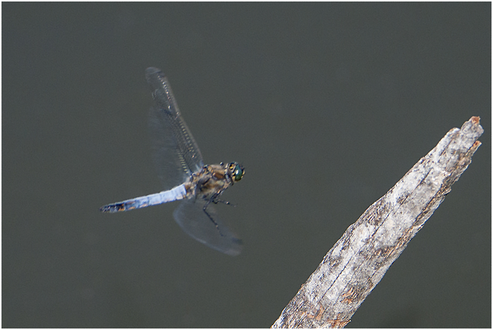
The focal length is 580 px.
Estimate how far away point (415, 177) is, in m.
0.123
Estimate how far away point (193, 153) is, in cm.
18.3
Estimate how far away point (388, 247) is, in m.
0.125
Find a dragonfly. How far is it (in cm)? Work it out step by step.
Position in the image: (185, 174)
Endpoints: (145, 70), (222, 252)
Size in the image = sqrt((222 - 145)^2 + (252 - 70)^2) = 198 px
Actual size: about 6.2 cm
Distance = focal length * actual size / size in the image = 580 * 6.2 / 198 = 18.2 cm
